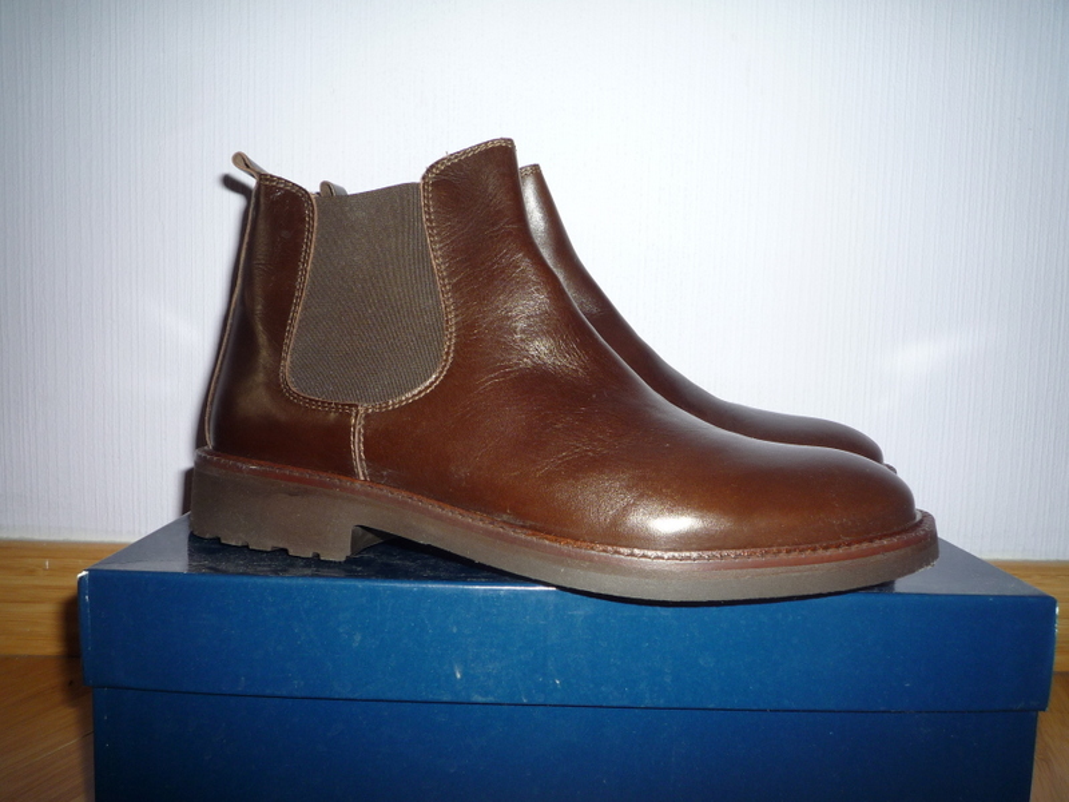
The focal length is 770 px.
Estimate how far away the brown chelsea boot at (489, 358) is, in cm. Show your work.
Edge pixels: (193, 456), (940, 550)
True size ≈ 30.1 cm
Size in the image = √((940 - 193)² + (550 - 456)²) = 753 px
Distance = focal length × true size / size in the image = 770 × 30.1 / 753 = 30.8 cm
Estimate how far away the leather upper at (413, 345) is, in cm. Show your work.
Edge pixels: (206, 425), (915, 501)
True size ≈ 28.5 cm
Size in the image = √((915 - 206)² + (501 - 425)²) = 713 px
Distance = focal length × true size / size in the image = 770 × 28.5 / 713 = 30.8 cm
